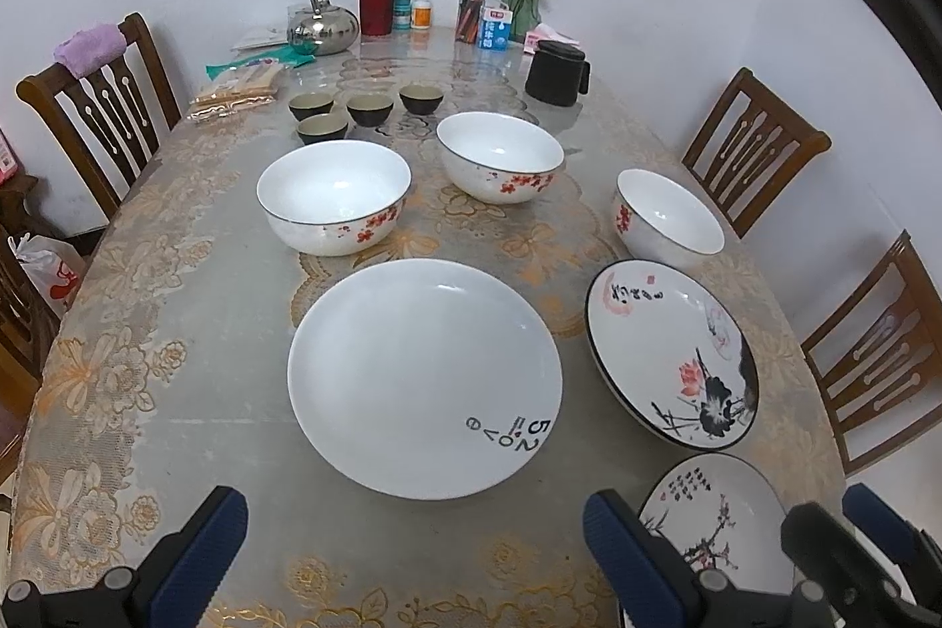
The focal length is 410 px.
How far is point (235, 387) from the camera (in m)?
0.273
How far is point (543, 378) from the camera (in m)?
0.262
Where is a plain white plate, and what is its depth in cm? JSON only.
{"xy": [423, 375], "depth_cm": 28.6}
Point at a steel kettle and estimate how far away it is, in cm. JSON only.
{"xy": [321, 28], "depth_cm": 57.7}
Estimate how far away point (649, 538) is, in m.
0.079
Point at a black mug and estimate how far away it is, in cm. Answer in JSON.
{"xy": [555, 73], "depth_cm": 50.1}
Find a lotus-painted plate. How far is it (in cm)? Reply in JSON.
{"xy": [670, 351], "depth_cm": 29.9}
